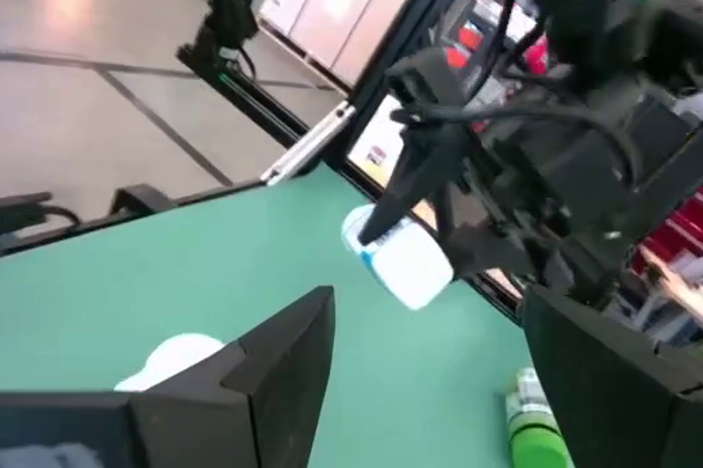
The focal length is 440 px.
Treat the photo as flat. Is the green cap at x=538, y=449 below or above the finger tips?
below

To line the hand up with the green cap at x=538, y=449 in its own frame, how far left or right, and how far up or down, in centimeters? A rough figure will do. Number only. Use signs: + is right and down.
[12, 25]

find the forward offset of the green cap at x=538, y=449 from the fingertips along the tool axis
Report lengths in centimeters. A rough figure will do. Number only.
18

